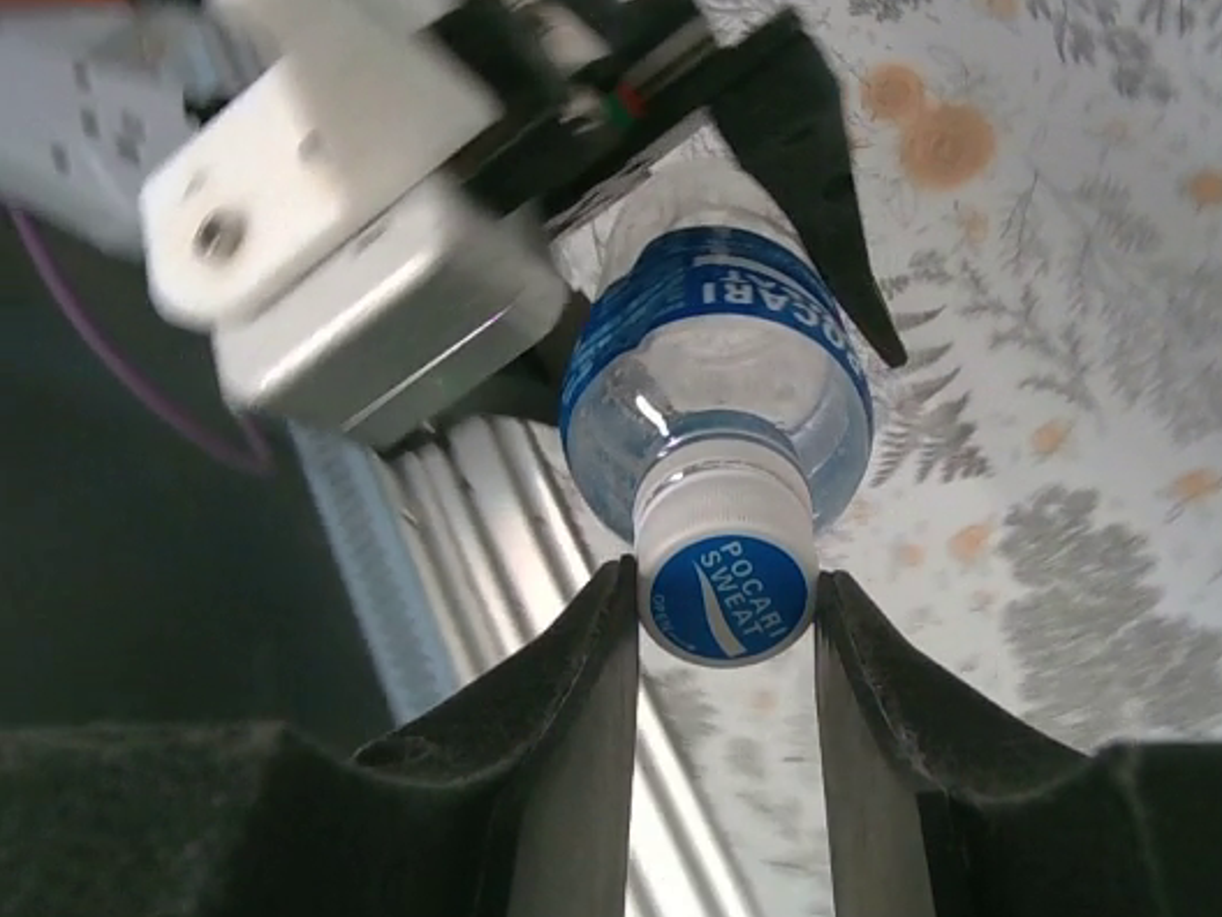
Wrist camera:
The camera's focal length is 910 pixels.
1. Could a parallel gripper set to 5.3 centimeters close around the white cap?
yes
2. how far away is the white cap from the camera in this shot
13.5 centimeters
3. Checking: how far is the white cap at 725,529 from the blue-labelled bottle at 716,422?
3.0 centimeters
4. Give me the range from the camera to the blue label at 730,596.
13.8 centimeters
